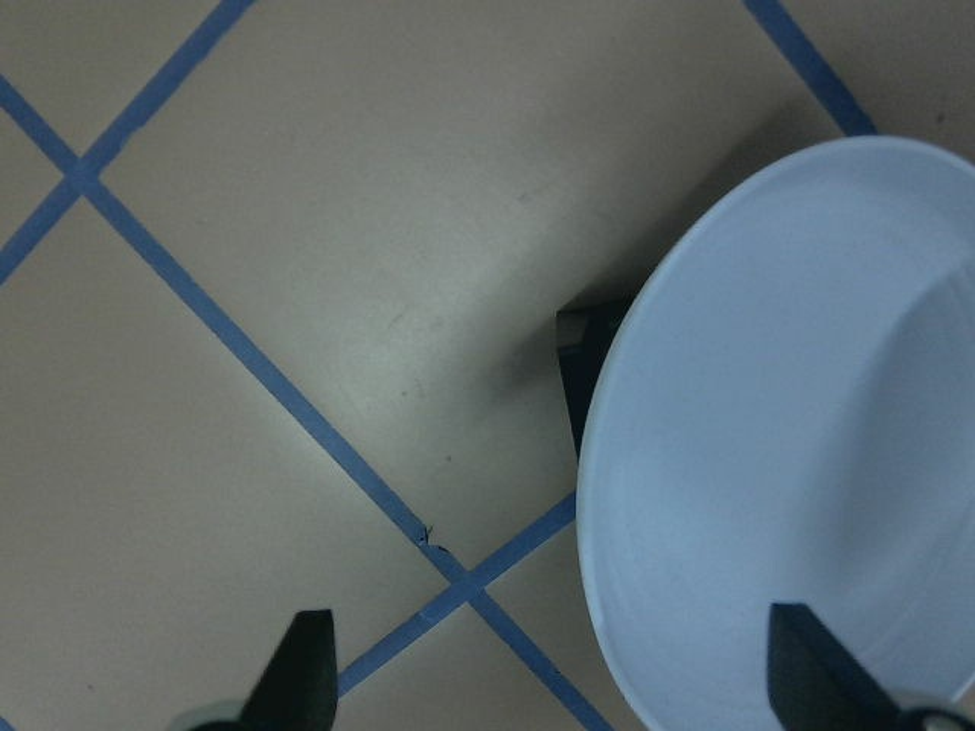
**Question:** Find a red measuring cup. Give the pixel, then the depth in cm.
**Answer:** No red measuring cup in view, so I can't say.

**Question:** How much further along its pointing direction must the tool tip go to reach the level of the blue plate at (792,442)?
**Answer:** About 9.8cm

